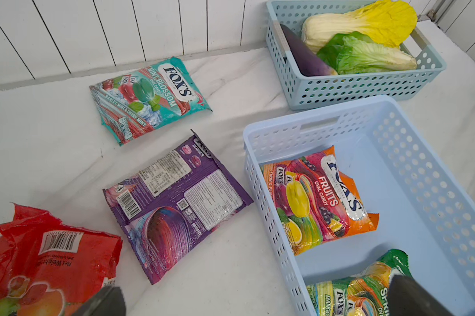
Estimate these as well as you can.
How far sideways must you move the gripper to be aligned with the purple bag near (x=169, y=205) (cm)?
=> left by 9.1cm
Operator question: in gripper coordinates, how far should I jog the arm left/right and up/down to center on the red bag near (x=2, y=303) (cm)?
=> left by 21.5cm / down by 13.7cm
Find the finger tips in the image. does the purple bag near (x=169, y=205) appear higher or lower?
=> higher
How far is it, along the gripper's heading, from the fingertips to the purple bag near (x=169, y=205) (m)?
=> about 0.206m
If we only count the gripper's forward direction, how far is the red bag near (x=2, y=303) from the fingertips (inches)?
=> about 3.5in
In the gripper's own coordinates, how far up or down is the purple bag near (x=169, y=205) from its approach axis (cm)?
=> down by 12.8cm
